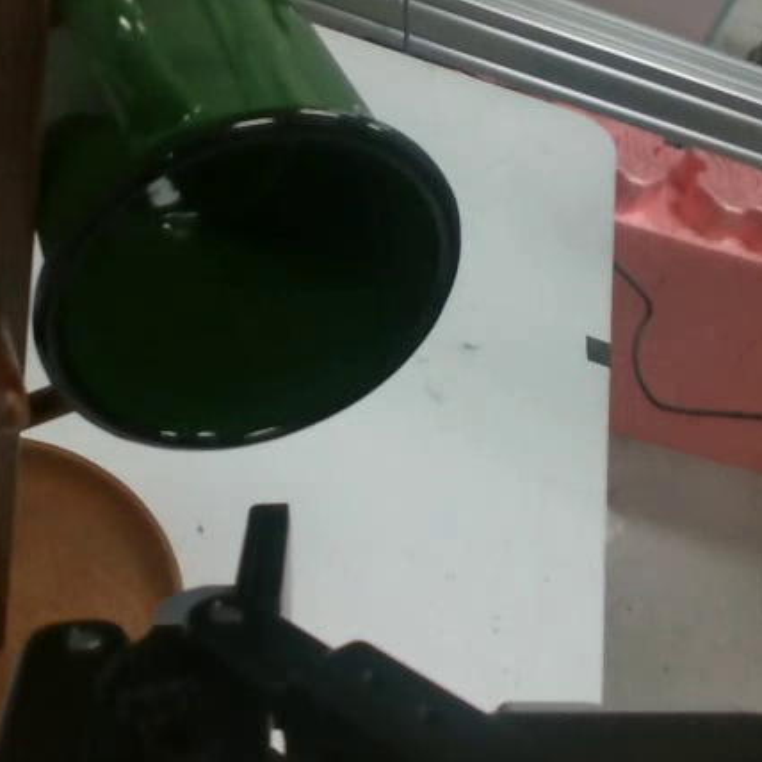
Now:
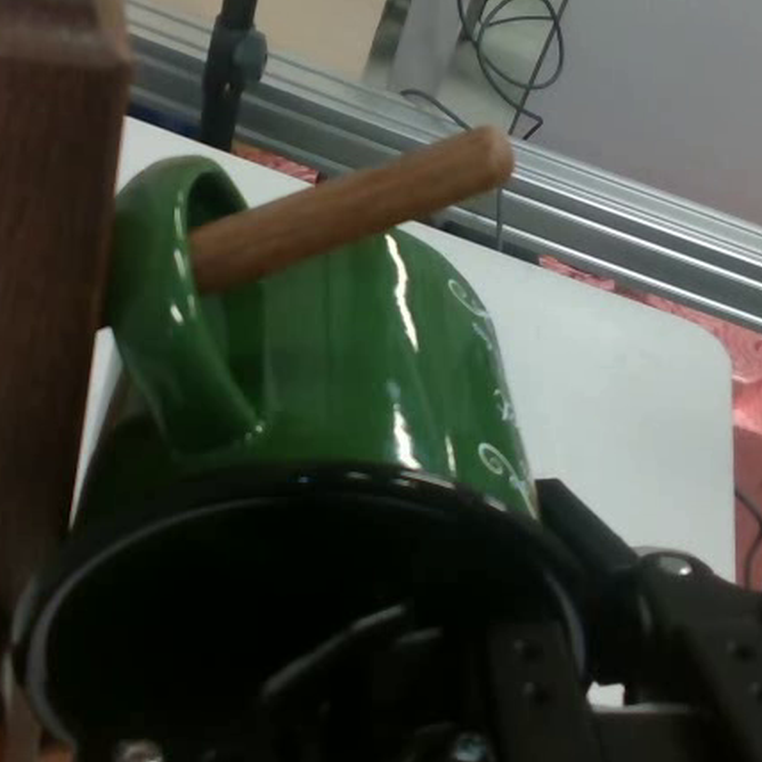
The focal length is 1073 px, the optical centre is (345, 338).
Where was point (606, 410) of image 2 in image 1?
[502, 195]
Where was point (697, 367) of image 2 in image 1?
[586, 156]
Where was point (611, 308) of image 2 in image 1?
[509, 105]
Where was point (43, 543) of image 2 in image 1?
[2, 202]
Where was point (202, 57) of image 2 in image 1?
out of view
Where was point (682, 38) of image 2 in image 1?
out of view
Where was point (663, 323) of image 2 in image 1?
[556, 117]
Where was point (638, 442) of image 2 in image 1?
[530, 222]
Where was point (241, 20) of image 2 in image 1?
out of view
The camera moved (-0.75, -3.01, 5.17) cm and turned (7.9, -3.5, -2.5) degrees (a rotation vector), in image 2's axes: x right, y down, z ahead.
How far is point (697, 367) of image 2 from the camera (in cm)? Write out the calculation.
In image 1: (586, 156)
Lens distortion: small
With the camera's turn undone = (586, 156) rotated by (-7.9, 3.5, 2.5) degrees = (657, 316)
Disparity in y = 316 − 367 = -51 px
Pixels from centre = 316 − 338 = -22 px
Depth = (focal length × move down − pixels from centre × move ahead) / disparity = (1073 × (-3.01) − (-22) × 5.17) / (-51) = (-3229.73 − (-113.74)) / (-51) = -3115.99 / (-51) = 61.1 cm
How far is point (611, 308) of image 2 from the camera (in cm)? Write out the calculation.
In image 1: (509, 105)
Lens distortion: small
With the camera's turn undone = (509, 105) rotated by (-7.9, 3.5, 2.5) degrees = (580, 263)
Disparity in y = 263 − 308 = -45 px
Pixels from centre = 263 − 338 = -75 px
Depth = (focal length × move down − pixels from centre × move ahead) / disparity = (1073 × (-3.01) − (-75) × 5.17) / (-45) = (-3229.73 − (-387.75)) / (-45) = -2841.98 / (-45) = 63.2 cm
